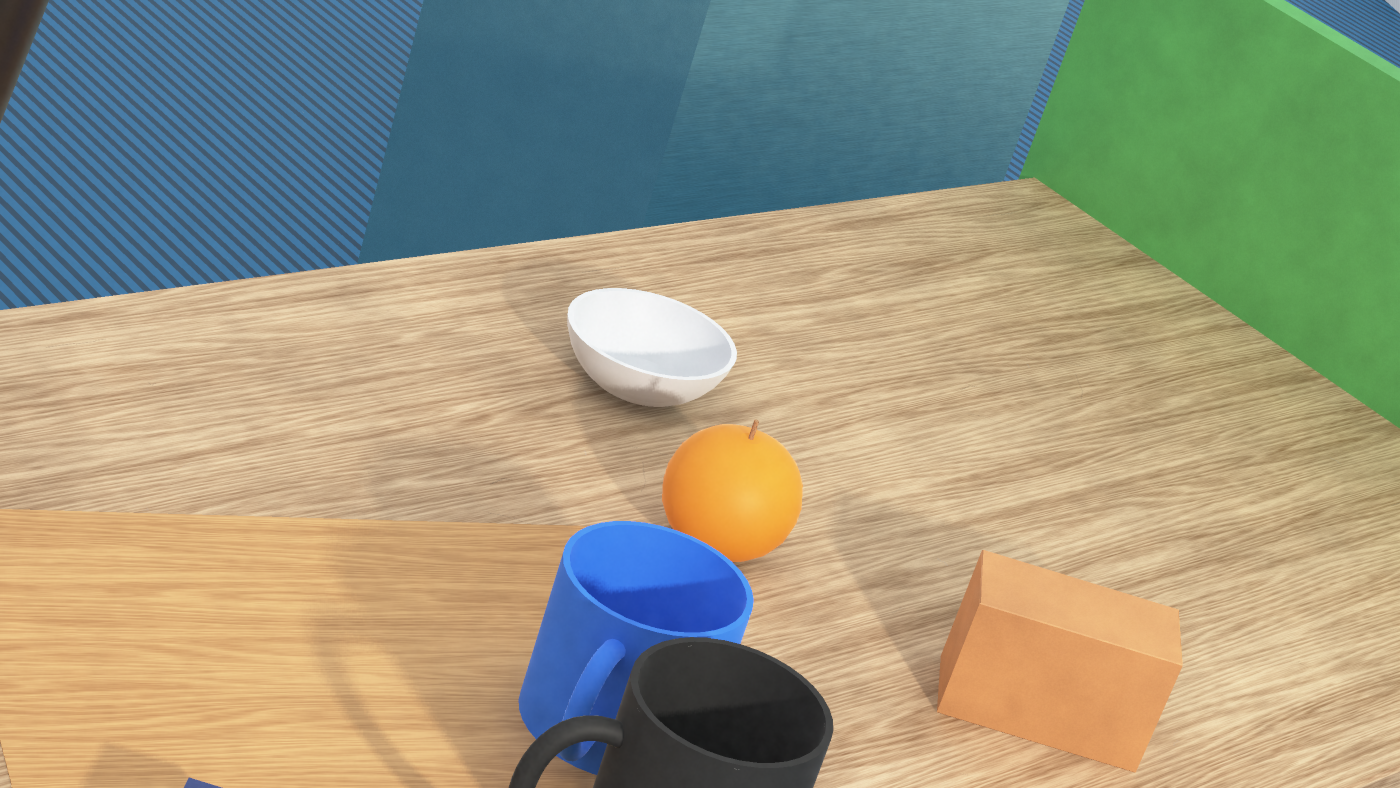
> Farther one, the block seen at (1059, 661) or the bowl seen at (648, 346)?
bowl
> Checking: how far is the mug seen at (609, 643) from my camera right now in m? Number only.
1.18
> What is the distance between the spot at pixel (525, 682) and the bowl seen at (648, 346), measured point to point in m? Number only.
0.35
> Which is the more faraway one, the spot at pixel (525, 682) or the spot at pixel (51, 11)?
spot at pixel (51, 11)
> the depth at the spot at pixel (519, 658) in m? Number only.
1.28
